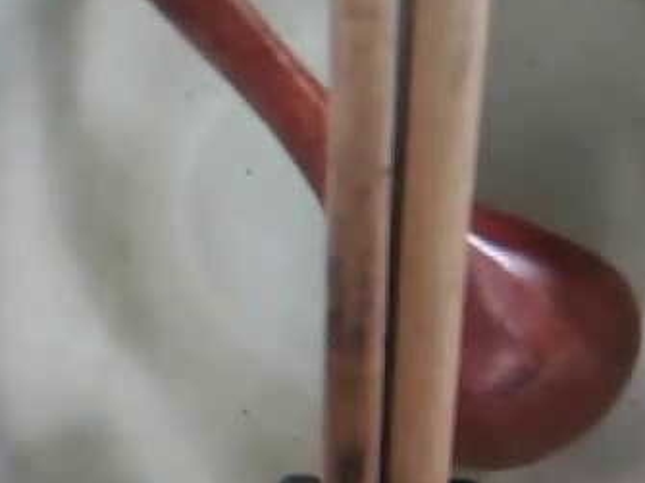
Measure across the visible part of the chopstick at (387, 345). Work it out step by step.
True size ≈ 1.3 cm
Endpoints: (330, 343), (459, 349)
Size in the image = √((459 − 330)² + (349 − 343)²) = 129 px
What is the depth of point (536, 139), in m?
0.150
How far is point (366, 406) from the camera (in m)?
0.093
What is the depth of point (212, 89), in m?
0.148
